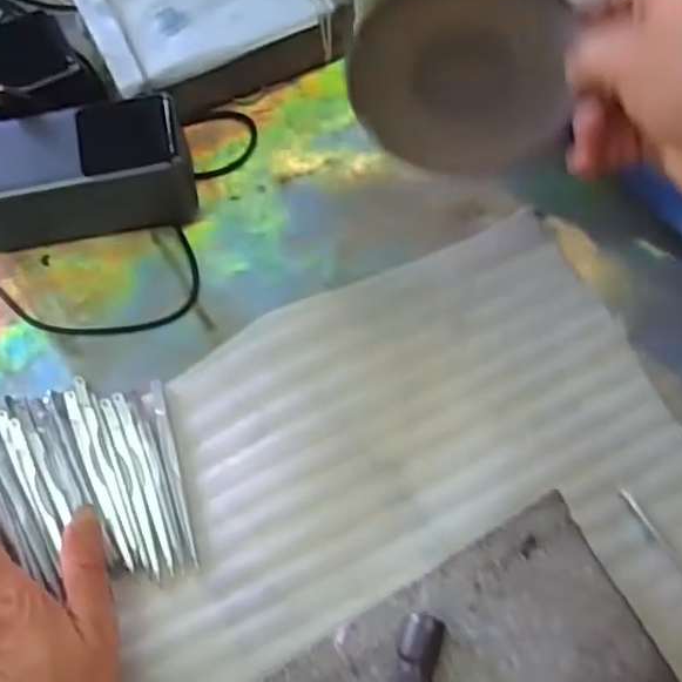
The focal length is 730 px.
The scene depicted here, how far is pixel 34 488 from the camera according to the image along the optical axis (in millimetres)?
383

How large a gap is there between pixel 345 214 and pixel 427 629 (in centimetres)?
26.9

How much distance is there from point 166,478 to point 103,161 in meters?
0.18

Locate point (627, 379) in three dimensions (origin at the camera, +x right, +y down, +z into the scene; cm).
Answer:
(16.7, 2.6, 42.7)

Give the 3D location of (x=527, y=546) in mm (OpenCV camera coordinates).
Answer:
(88, 99, 336)

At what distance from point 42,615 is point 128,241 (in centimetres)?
23.5

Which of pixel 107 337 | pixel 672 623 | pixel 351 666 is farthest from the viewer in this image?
pixel 107 337

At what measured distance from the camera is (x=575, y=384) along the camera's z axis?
1.400 feet

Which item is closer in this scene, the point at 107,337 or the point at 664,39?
the point at 664,39

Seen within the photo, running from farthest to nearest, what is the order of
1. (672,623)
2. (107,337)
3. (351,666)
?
(107,337) → (672,623) → (351,666)

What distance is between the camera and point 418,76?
391 millimetres

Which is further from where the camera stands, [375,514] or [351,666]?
[375,514]

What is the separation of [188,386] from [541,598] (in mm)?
221

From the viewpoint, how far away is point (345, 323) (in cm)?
42.5

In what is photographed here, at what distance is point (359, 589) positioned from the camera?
0.38 metres

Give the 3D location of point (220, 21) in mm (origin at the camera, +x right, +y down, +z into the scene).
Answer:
(-75, -193, 484)

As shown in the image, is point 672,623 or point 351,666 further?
point 672,623

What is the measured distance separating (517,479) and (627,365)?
9.4cm

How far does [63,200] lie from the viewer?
1.444ft

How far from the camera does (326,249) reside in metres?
0.46

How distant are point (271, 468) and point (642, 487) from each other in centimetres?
21.0

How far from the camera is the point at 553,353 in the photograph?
43.2 cm

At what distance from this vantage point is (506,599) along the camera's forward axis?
0.32 meters
